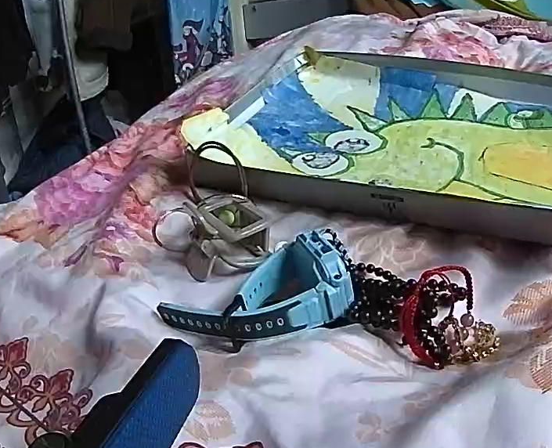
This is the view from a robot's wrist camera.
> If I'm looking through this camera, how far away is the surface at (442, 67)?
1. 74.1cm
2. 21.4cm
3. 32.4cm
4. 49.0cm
4. 49.0cm
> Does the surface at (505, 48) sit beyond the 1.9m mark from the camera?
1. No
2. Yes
1. No
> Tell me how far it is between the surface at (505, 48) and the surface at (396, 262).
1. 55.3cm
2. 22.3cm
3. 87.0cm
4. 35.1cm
3. 87.0cm
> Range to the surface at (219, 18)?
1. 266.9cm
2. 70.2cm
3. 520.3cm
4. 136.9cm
4. 136.9cm
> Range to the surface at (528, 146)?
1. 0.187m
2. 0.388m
2. 0.388m
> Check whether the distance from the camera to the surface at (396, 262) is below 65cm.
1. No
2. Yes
2. Yes
